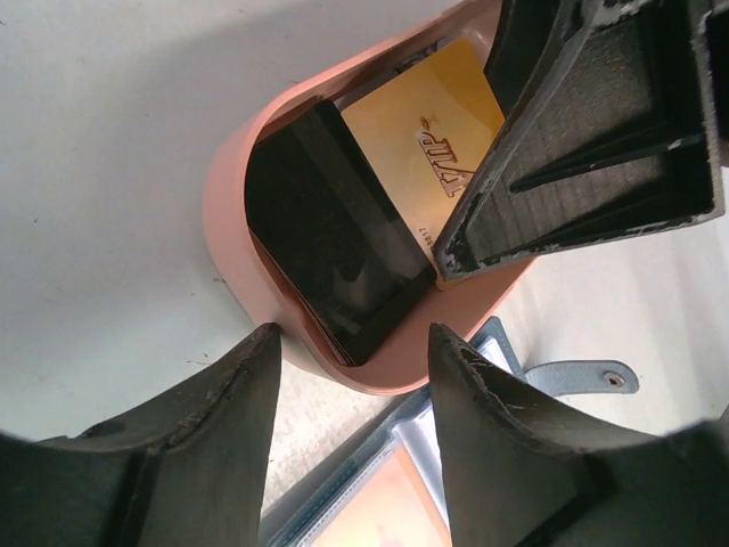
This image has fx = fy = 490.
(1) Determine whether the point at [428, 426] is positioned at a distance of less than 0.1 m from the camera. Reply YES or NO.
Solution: NO
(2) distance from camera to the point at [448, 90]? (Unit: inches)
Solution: It's about 7.1 in away.
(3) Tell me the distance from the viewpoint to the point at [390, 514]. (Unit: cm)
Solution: The point at [390, 514] sits about 19.1 cm away.
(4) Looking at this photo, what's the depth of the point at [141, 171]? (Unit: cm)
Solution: Maybe 15.4 cm.
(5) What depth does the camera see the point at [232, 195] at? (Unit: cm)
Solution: About 13.2 cm from the camera.
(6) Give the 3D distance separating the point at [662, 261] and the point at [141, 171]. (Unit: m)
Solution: It comes to 0.345 m.
